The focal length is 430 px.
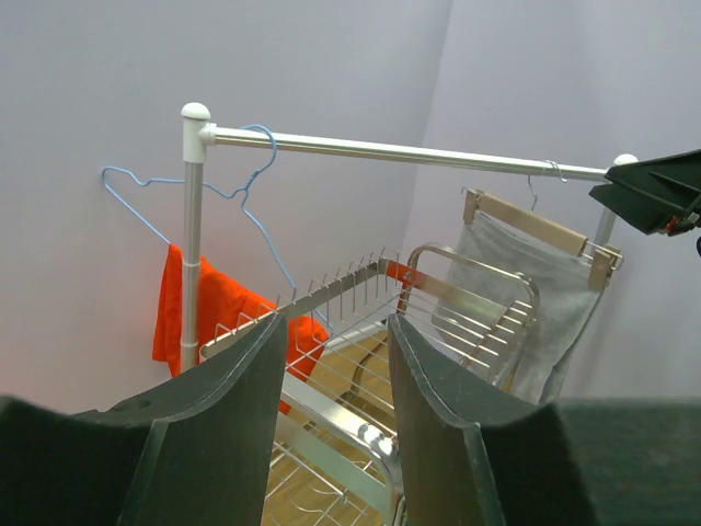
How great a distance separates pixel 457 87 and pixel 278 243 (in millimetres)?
538

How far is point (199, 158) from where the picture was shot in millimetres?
492

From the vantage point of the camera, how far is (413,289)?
27.09 inches

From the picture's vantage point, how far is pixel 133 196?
0.633 meters

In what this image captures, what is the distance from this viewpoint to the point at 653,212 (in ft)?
1.528

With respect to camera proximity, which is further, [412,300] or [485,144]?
[485,144]

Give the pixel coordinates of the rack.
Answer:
(362, 285)

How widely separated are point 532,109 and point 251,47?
56.8cm

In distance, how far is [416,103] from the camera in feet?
3.179

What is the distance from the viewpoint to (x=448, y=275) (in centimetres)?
69.2

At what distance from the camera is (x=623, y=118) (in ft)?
2.542

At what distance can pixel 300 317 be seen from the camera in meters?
0.602

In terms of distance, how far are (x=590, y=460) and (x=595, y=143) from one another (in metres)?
0.937

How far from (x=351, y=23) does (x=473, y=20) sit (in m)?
0.306

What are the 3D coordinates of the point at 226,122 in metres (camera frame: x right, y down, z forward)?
(-0.204, -0.234, 0.683)

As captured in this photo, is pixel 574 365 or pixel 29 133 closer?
pixel 29 133

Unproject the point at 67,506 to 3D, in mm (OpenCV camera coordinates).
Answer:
(-27, 23, 41)

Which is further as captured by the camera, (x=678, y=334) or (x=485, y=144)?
(x=485, y=144)
